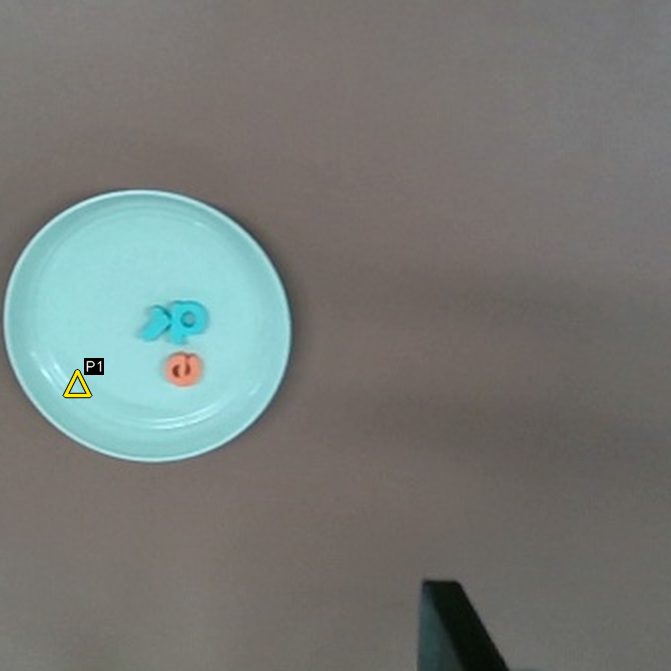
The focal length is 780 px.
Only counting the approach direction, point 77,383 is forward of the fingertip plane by 40.5 centimeters.
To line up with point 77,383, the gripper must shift left.
